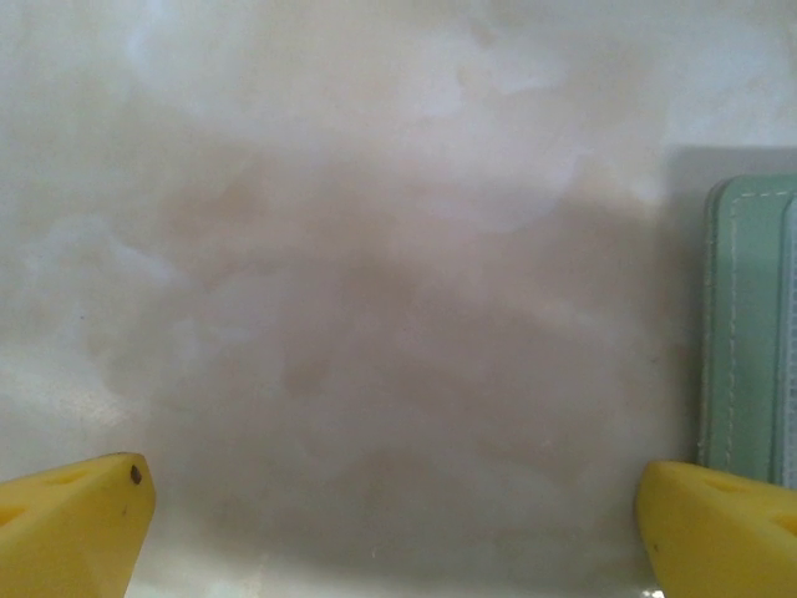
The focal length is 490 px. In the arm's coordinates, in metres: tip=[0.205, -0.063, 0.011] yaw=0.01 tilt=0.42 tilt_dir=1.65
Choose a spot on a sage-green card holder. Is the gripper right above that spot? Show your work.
Sage-green card holder: at (749, 436)
Where the gripper would land: (395, 473)
Offset right in the picture ≈ 0.064 m
Offset up in the picture ≈ 0.011 m
Picture right, in the arm's axes = (cos(yaw), sin(yaw)) = (cos(0.01), sin(0.01)) = (1.000, 0.010)
Picture up, in the arm's axes = (-sin(yaw), cos(yaw)) = (-0.010, 1.000)
Move = offset right * picture right + offset up * picture up = 0.064 * (1.000, 0.010) + 0.011 * (-0.010, 1.000) = (0.064, 0.012) m
Target = tip + move = (0.205, -0.063) + (0.064, 0.012) = (0.269, -0.051) m
Length of the move = sqrt(0.064^2 + 0.012^2) = 0.065 m
Lined up (within 0.02 m)? 0.065 >= 0.02, so no
